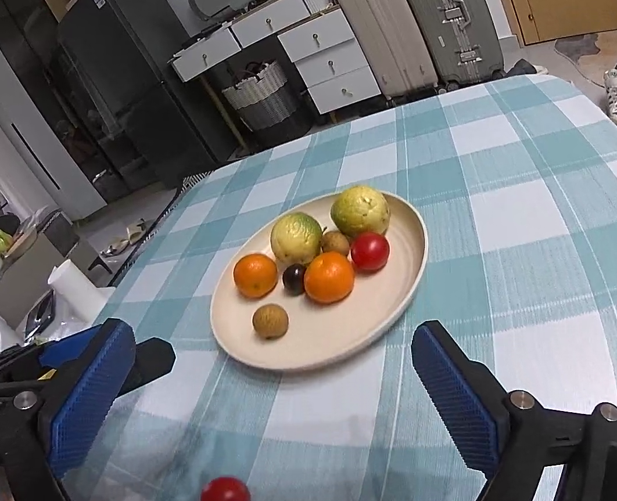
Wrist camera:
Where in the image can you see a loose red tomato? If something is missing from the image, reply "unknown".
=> column 224, row 496
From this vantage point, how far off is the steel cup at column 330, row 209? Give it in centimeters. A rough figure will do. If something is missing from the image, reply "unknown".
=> unknown
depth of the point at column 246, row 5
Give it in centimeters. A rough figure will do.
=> 182 cm
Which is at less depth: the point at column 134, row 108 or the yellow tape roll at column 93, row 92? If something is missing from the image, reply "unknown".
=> unknown
